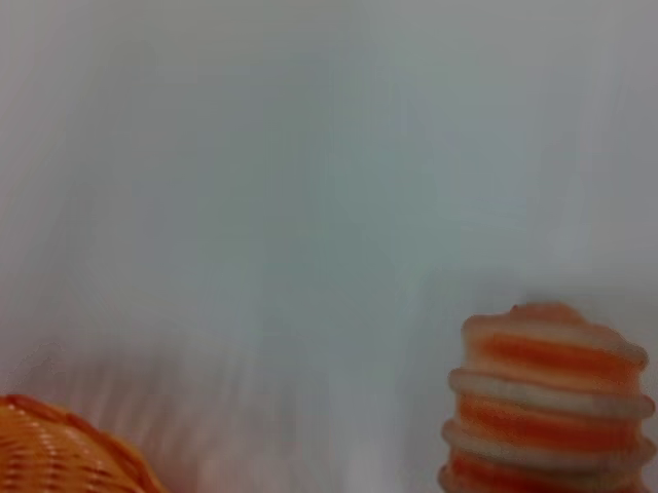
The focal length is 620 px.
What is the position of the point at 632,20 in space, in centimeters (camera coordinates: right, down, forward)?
(11.2, -8.6, 23.6)

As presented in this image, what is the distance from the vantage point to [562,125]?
237 millimetres

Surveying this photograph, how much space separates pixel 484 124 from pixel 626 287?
81mm

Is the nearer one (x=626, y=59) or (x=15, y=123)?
(x=626, y=59)

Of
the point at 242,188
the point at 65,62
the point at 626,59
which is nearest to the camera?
the point at 626,59

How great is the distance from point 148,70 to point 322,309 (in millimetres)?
156

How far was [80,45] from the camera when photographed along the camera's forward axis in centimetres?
33.5

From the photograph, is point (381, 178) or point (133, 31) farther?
point (133, 31)

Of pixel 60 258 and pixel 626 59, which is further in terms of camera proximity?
pixel 60 258

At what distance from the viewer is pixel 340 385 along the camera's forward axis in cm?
24.7

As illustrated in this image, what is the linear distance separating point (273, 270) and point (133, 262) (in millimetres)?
73

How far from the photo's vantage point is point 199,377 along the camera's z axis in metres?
0.269

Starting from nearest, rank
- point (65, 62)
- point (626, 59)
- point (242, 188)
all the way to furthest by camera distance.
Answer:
1. point (626, 59)
2. point (242, 188)
3. point (65, 62)

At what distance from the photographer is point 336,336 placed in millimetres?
252

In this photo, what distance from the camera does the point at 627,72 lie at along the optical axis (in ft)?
0.763

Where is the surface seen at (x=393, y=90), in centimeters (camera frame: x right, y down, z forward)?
(2.4, -6.7, 26.6)

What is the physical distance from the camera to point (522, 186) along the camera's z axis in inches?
9.34

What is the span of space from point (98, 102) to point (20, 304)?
10.9 centimetres

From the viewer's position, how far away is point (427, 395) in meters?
0.233

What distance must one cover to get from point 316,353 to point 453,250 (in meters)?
0.069

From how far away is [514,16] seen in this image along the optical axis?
25.3 centimetres

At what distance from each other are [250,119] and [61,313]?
130mm

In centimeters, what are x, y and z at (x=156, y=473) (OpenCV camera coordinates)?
(-7.6, 9.6, 26.6)
